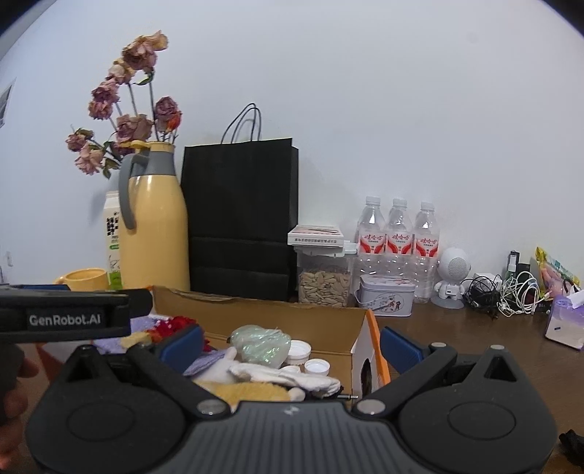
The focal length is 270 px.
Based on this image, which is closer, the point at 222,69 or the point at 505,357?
the point at 505,357

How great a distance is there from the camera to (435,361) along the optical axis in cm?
7.5

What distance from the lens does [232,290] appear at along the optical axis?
0.551 meters

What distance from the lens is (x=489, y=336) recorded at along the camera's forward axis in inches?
15.18

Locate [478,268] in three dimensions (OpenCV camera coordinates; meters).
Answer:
(0.473, 0.013, 0.572)

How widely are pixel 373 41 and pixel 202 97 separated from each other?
47.1 cm

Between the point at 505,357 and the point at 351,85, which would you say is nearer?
the point at 505,357

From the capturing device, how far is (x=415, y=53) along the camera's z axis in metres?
0.481

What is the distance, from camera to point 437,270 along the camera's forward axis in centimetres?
55.9

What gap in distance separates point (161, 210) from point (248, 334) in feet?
0.900

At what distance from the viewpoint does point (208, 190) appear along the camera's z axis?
53.5cm

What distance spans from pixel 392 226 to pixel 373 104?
293 millimetres

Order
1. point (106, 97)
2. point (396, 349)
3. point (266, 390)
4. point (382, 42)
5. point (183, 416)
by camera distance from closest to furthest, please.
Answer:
1. point (183, 416)
2. point (396, 349)
3. point (266, 390)
4. point (106, 97)
5. point (382, 42)

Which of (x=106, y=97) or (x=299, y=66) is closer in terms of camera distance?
(x=106, y=97)

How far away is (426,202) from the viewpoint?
565 millimetres

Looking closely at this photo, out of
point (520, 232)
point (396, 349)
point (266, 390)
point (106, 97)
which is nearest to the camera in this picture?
point (396, 349)

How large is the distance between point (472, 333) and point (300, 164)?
0.507 metres

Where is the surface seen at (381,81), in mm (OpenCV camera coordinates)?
(215, -439, 519)

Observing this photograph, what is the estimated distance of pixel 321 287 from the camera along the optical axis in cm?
50.5

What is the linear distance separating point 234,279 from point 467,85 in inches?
29.73

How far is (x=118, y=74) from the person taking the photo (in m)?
0.389

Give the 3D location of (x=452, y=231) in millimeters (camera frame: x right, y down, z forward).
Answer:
(383, -77, 568)

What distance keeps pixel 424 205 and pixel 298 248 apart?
0.302 meters
